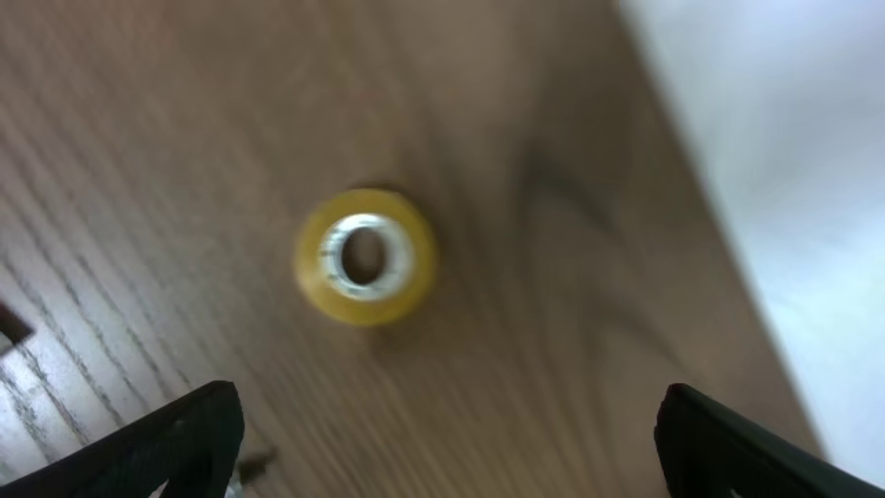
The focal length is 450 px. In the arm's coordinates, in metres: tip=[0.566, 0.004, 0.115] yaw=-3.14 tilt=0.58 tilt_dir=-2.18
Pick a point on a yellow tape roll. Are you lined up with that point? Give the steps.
Yellow tape roll: at (367, 305)
Where the gripper would land: (359, 331)
Gap right in the picture ≈ 0.003 m
Gap up in the picture ≈ 0.011 m
Picture right, in the arm's axes = (cos(yaw), sin(yaw)) = (cos(-3.14), sin(-3.14)) = (-1.000, -0.002)
Picture up, in the arm's axes = (-sin(yaw), cos(yaw)) = (0.002, -1.000)
Move = gap right · picture right + gap up · picture up = 0.003 · (-1.000, -0.002) + 0.011 · (0.002, -1.000) = (-0.003, -0.011) m
Goal = tip + move = (0.566, 0.004) + (-0.003, -0.011) = (0.563, -0.007) m
Distance to move = √((-0.003)² + (-0.011)²) = 0.011 m
Lined up (within 0.02 m)? 0.011 < 0.02, so yes
